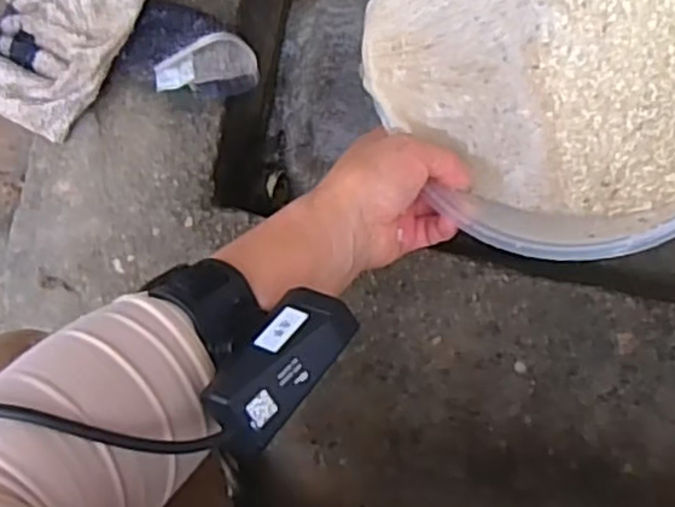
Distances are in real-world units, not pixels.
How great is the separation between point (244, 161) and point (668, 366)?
354mm

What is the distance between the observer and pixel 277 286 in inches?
14.19

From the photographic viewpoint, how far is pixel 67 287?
57.6cm

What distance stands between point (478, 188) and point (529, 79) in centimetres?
7.1

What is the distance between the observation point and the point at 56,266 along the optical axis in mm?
576

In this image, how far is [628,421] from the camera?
1.770ft

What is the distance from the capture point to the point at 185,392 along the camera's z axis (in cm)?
31.7

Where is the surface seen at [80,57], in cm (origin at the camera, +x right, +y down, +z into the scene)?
(-18.1, -13.8, 50.8)

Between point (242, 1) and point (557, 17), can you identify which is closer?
point (557, 17)

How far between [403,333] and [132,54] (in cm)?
28.6

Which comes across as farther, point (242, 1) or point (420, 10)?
point (242, 1)

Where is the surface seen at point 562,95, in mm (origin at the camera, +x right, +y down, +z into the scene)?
(130, -93, 438)

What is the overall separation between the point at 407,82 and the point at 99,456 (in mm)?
276

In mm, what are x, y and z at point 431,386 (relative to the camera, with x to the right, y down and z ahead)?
(66, 94, 558)

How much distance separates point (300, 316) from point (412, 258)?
23.7cm

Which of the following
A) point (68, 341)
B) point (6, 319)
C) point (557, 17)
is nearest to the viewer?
point (68, 341)

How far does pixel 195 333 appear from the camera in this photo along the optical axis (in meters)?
0.328

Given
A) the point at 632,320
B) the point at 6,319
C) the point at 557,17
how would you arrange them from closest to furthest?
the point at 557,17
the point at 632,320
the point at 6,319

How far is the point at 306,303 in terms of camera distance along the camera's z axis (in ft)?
1.085

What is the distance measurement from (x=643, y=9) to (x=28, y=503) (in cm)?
37.8

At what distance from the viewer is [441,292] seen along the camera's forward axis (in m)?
0.550

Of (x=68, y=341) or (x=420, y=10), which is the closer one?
(x=68, y=341)

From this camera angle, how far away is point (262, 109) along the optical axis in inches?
25.86
